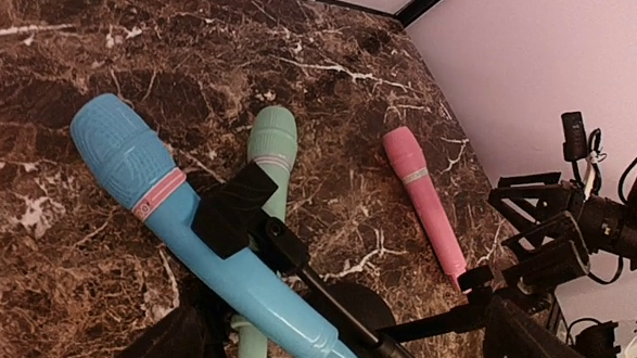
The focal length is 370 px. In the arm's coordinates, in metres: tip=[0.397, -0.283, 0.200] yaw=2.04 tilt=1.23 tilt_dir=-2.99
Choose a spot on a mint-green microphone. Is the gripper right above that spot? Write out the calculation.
Mint-green microphone: at (272, 145)
Spot straight below the gripper: (156, 347)
Error right in the picture ≈ 0.050 m
Error up in the picture ≈ 0.170 m
Picture right, in the arm's axes = (cos(yaw), sin(yaw)) = (cos(2.04), sin(2.04)) = (-0.452, 0.892)
Picture up, in the arm's axes = (-sin(yaw), cos(yaw)) = (-0.892, -0.452)
Move = error right * picture right + error up * picture up = 0.050 * (-0.452, 0.892) + 0.170 * (-0.892, -0.452) = (-0.174, -0.032) m
Goal = tip + move = (0.397, -0.283) + (-0.174, -0.032) = (0.223, -0.315) m
Length of the move = sqrt((-0.174)^2 + (-0.032)^2) = 0.177 m
Lined up (within 0.02 m)? 0.177 >= 0.02, so no
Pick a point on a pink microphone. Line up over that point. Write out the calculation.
Pink microphone: at (405, 154)
Spot straight below the gripper: (156, 347)
Error right in the picture ≈ 0.239 m
Error up in the picture ≈ 0.253 m
Picture right, in the arm's axes = (cos(yaw), sin(yaw)) = (cos(2.04), sin(2.04)) = (-0.452, 0.892)
Picture up, in the arm's axes = (-sin(yaw), cos(yaw)) = (-0.892, -0.452)
Move = error right * picture right + error up * picture up = 0.239 * (-0.452, 0.892) + 0.253 * (-0.892, -0.452) = (-0.334, 0.099) m
Goal = tip + move = (0.397, -0.283) + (-0.334, 0.099) = (0.063, -0.184) m
Length of the move = sqrt((-0.334)^2 + 0.099^2) = 0.348 m
Lined up before the move (within 0.02 m)? 0.348 >= 0.02, so no
